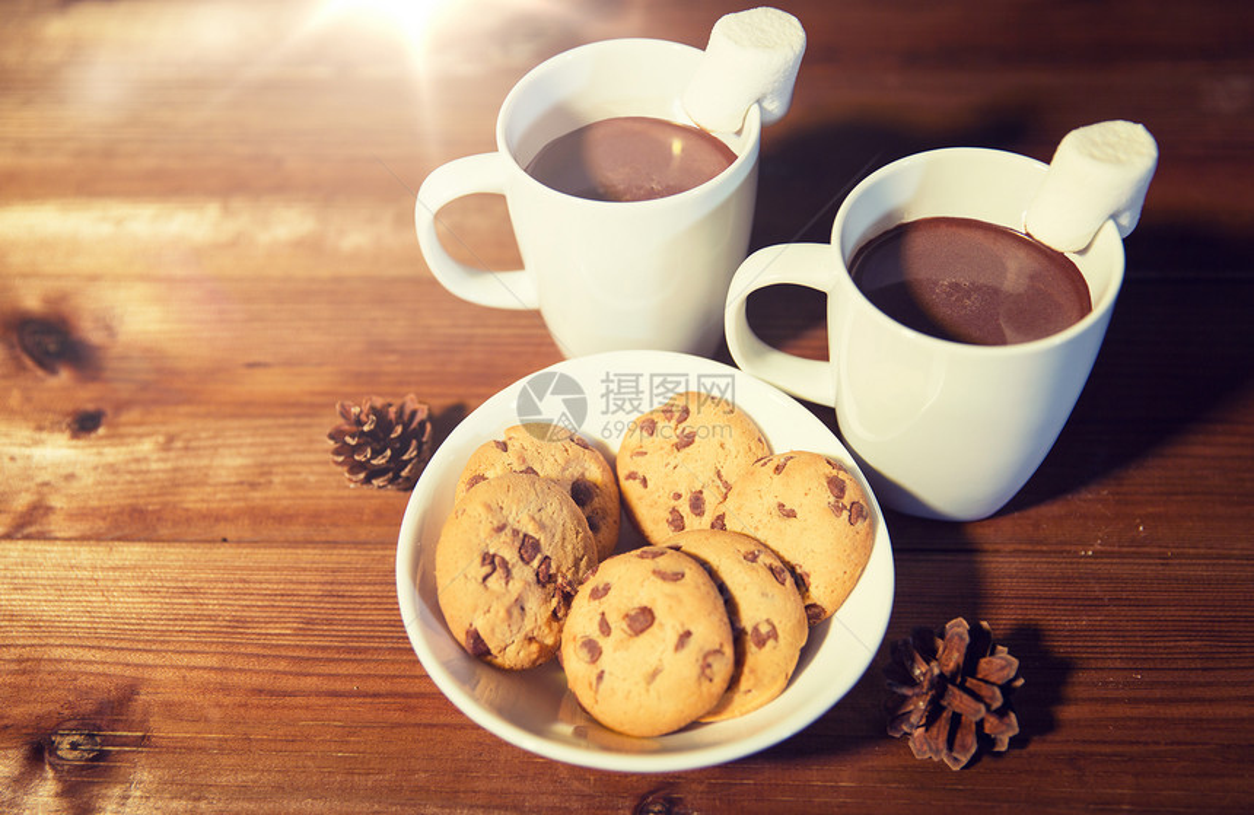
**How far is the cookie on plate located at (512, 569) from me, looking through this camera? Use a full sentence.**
The depth at the cookie on plate located at (512, 569) is 32.1 centimeters.

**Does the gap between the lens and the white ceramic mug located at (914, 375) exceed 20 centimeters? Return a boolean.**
True

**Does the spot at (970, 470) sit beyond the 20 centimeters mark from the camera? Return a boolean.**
True

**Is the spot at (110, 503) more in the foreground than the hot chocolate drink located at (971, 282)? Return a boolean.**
False

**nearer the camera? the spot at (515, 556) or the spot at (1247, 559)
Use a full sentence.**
From the camera's viewpoint, the closer of the spot at (515, 556) and the spot at (1247, 559) is the spot at (515, 556).

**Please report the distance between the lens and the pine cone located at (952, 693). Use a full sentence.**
Along the camera's viewing axis, the pine cone located at (952, 693) is 33.2 centimeters out.

